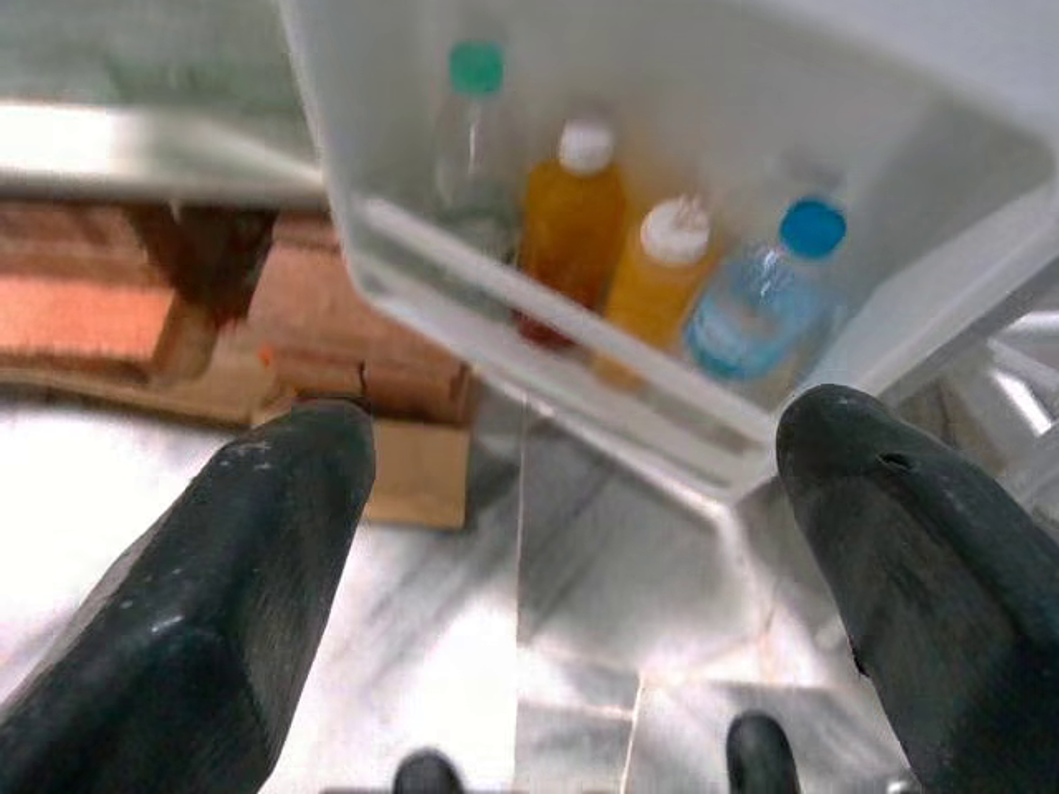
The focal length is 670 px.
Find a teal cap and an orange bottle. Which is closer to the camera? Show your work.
Teal cap: at (814, 227), depth ≈ 33.4 cm
Orange bottle: at (575, 191), depth ≈ 39.9 cm
Depths: 33.4 < 39.9
Answer: teal cap
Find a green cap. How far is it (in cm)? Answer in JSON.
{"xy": [475, 62], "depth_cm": 37.8}
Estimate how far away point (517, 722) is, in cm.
67.2
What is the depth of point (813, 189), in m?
0.35
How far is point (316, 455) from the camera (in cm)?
7.8
